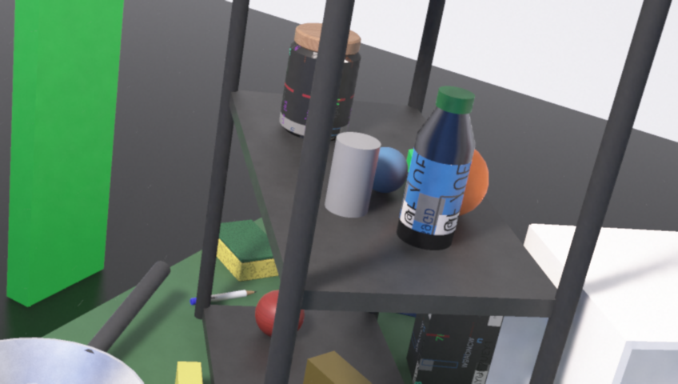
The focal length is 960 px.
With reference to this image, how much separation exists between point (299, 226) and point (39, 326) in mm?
2206

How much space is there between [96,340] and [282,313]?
1.381 ft

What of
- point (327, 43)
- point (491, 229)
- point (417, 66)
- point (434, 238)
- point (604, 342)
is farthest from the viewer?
point (417, 66)

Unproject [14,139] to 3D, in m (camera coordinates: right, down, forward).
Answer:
(-0.878, -0.142, 2.591)

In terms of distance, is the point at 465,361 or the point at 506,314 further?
the point at 465,361

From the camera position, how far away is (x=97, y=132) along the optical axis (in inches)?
109.28

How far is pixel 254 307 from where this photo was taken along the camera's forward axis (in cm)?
122.9

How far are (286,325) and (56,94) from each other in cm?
202.5

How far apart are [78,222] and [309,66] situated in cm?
203.4

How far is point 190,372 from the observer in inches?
41.16

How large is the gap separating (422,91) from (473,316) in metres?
0.272

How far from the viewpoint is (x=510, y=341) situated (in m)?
0.902

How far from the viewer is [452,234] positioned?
816mm

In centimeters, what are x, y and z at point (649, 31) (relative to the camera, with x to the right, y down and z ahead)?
(21.7, -11.2, 66.8)

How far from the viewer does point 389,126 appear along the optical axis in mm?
1072

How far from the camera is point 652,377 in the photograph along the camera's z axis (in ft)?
3.261

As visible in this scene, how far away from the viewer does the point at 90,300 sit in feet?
9.379

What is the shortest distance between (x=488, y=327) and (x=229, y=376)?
307 mm

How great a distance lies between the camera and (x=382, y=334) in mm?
1222

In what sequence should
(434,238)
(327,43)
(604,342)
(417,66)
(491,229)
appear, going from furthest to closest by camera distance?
(417,66), (491,229), (434,238), (604,342), (327,43)

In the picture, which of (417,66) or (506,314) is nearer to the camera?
(506,314)

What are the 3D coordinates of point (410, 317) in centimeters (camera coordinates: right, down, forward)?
(9.8, 17.1, 130.5)

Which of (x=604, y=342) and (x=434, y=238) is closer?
(x=604, y=342)
